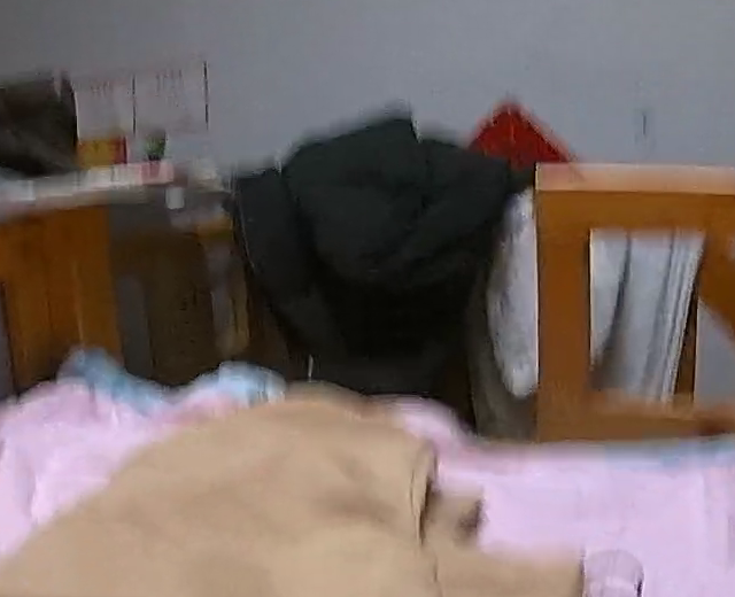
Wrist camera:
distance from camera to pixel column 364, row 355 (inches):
43.8
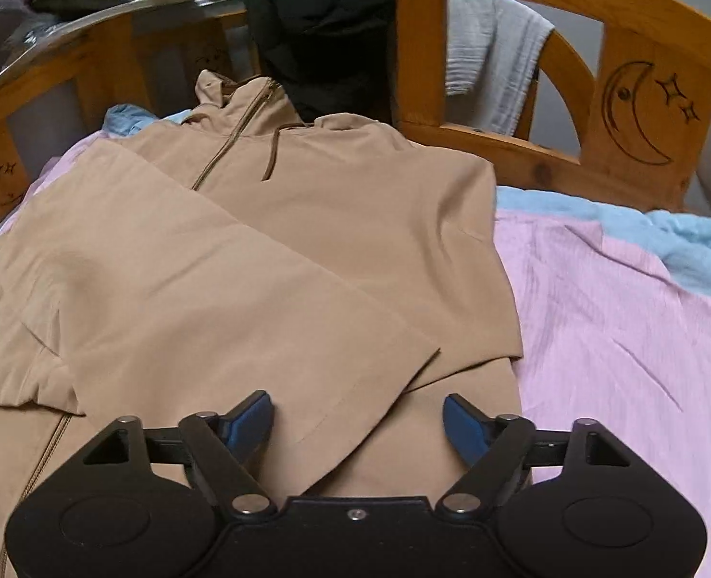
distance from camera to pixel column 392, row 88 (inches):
26.1
